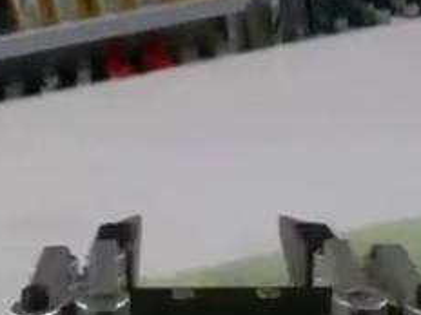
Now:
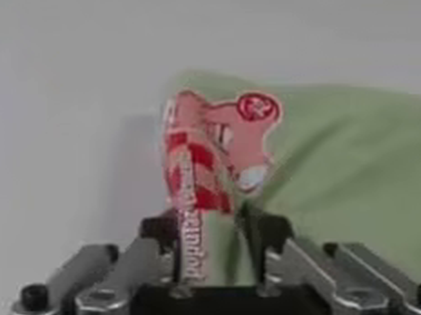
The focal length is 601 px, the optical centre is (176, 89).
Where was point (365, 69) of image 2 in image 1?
[137, 182]
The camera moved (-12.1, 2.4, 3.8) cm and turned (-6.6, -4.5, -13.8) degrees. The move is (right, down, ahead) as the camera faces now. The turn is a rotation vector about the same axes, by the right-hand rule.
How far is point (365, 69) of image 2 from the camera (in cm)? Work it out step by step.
In image 1: (137, 182)
Lens distortion: small
With the camera's turn undone = (137, 182) rotated by (6.6, 4.5, 13.8) degrees = (171, 106)
Disparity in x = 171 − 365 = -194 px
Pixels from centre = 171 − 176 = -5 px
Depth = (focal length × move right − pixels from centre × move ahead) ÷ disparity = (601 × (-12.1) − (-5) × 3.8) ÷ (-194) = (-7272.1 − (-19)) ÷ (-194) = -7253.1 ÷ (-194) = 37.4 cm
